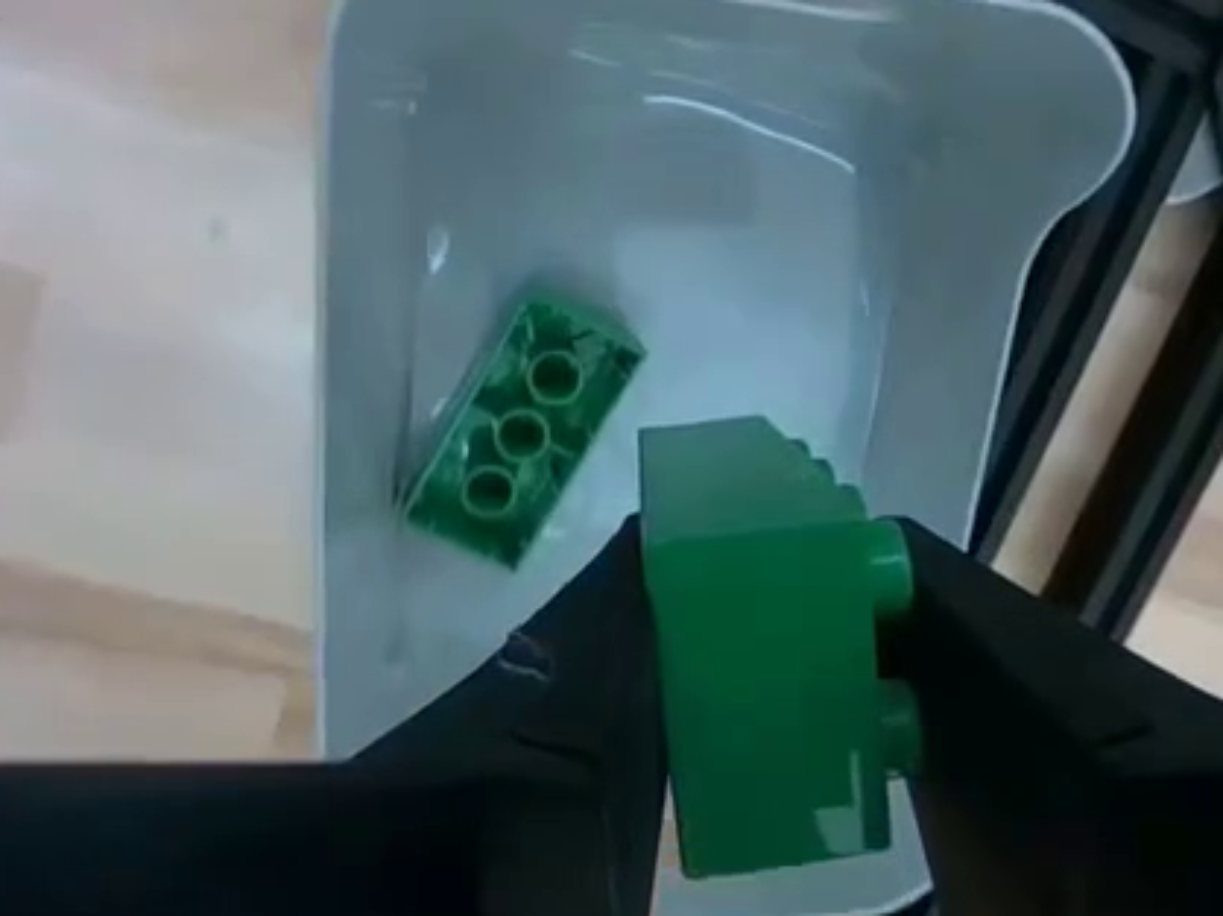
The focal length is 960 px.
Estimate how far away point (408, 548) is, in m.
0.245
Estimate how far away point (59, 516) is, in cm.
23.6
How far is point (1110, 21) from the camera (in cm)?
23.0
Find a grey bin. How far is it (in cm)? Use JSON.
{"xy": [750, 144], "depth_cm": 23.8}
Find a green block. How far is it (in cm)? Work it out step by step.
Pixel: (548, 381)
Edges: (453, 540), (590, 312)
Apparent span = sqrt((590 - 453)^2 + (540 - 312)^2) = 266 px
Physical span: about 6.5 cm
Depth = focal length * physical span / apparent span = 960 * 6.5 / 266 = 23.5 cm
